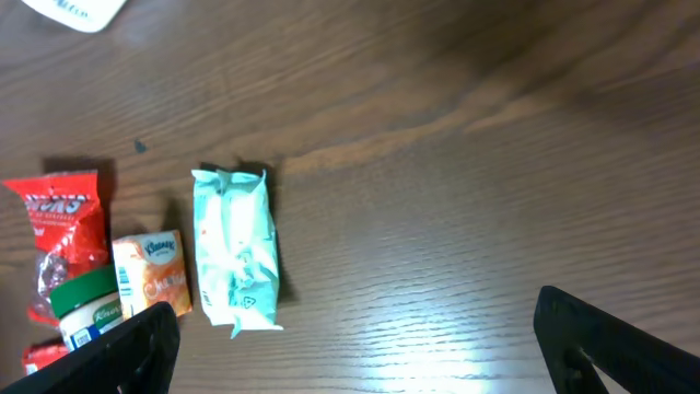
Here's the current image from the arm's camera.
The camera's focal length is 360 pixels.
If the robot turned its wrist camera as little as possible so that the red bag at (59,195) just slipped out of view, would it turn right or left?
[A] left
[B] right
B
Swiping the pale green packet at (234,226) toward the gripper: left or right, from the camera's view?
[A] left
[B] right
B
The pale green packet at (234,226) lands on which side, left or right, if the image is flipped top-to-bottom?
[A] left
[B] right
A
